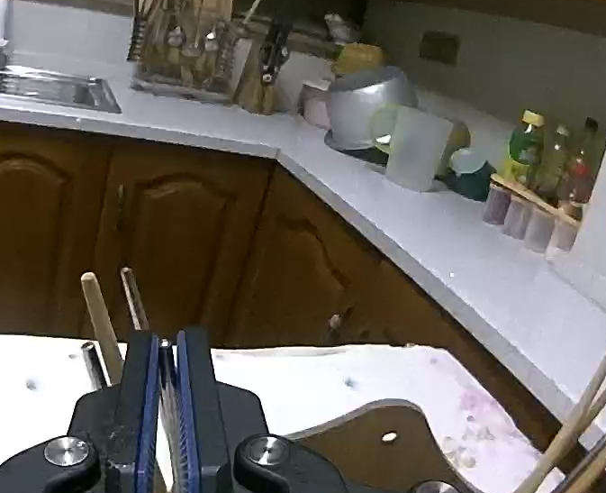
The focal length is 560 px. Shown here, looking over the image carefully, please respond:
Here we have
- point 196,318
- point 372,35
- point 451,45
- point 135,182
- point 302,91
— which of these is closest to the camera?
point 135,182

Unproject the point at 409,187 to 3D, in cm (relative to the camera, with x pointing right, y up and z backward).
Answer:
(23.2, 12.3, -118.5)

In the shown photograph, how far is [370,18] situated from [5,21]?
1244 mm

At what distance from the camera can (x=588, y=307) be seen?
79.7cm

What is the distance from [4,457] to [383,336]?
23.81 inches

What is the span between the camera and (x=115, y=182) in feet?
3.622

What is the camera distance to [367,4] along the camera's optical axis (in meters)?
1.909

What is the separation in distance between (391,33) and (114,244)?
1.182 meters

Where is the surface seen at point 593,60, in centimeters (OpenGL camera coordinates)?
(68.5, 38.7, -109.0)

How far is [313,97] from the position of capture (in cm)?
160.2

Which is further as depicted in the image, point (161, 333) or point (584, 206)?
point (161, 333)

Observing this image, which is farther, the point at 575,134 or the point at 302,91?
the point at 302,91

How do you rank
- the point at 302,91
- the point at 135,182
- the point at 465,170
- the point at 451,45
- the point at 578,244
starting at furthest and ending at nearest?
the point at 302,91
the point at 451,45
the point at 465,170
the point at 135,182
the point at 578,244

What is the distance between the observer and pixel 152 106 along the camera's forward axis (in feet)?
4.206

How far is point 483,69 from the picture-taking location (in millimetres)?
1412

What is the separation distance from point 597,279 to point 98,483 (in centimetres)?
92.6

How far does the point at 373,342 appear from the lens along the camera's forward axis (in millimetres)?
851

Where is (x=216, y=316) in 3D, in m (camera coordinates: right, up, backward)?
(-0.210, -0.174, -1.359)

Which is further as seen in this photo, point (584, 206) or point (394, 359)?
point (584, 206)

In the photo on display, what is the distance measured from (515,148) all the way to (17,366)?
3.637 feet

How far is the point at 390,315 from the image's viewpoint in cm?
81.7

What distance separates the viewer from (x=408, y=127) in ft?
3.814

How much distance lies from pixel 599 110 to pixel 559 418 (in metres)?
0.817
